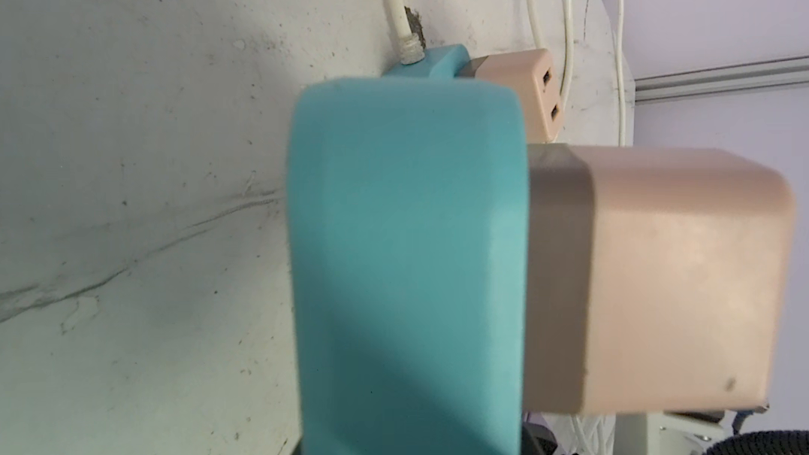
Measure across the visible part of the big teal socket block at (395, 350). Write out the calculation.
Actual span ≈ 3.0 cm
Edge pixels: (297, 350), (523, 350)
Span in the image = 523 - 297 = 226 px
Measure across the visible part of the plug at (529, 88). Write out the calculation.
Actual span ≈ 4.6 cm
Edge pixels: (496, 55), (563, 121)
Span in the image = √((563 - 496)² + (121 - 55)²) = 94 px
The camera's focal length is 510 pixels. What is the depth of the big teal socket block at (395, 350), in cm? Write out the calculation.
Distance from the camera = focal length × actual span / span in the image = 510 × 3.0 / 226 = 6.8 cm
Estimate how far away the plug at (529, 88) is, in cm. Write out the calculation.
Distance from the camera = focal length × actual span / span in the image = 510 × 4.6 / 94 = 25.0 cm
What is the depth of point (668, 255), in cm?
8.1
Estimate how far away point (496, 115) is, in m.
0.067
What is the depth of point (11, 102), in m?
0.132
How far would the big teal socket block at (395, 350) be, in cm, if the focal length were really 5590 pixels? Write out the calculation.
Distance from the camera = focal length × actual span / span in the image = 5590 × 3.0 / 226 = 74.2 cm
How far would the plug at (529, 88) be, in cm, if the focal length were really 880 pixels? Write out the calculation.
Distance from the camera = focal length × actual span / span in the image = 880 × 4.6 / 94 = 43.1 cm
